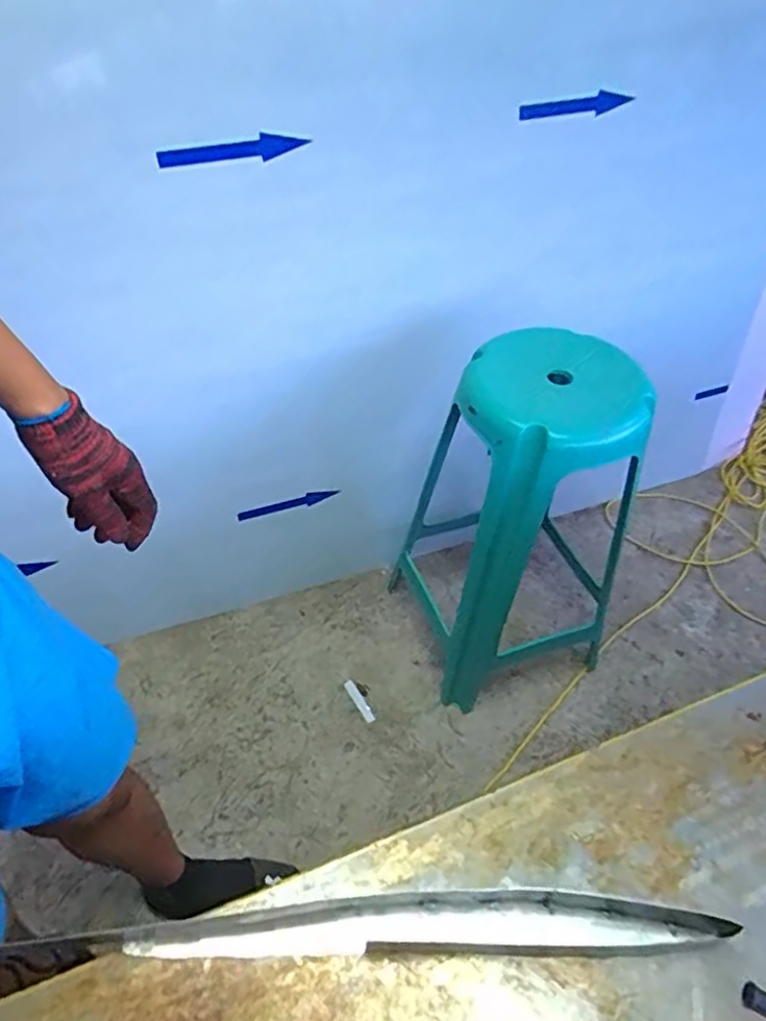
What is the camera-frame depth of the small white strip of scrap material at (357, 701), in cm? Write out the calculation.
Edges: (346, 679), (372, 723)
Physical span parallel to the image plane ≈ 10.7 cm
Apparent span = √((372 − 346)² + (723 − 679)²) = 51 px
Focal length ≈ 640 px
Depth = focal length × physical span ÷ apparent span = 640 × 10.7 ÷ 51 = 134.3 cm
